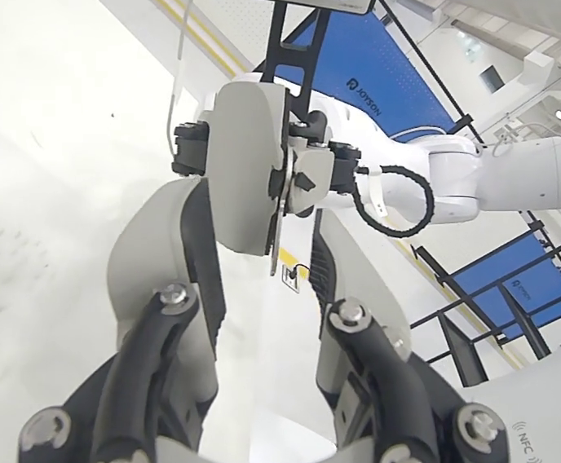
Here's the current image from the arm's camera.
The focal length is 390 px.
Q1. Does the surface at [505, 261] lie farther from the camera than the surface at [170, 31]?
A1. yes

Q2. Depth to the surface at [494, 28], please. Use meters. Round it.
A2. Close to 5.7 m.

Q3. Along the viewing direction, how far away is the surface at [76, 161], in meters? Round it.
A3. 0.4 m from the camera.

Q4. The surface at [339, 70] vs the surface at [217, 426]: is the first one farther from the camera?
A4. yes

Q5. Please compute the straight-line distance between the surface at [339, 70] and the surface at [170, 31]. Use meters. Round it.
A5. Just about 1.4 m.

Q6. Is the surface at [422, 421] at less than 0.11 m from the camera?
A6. yes

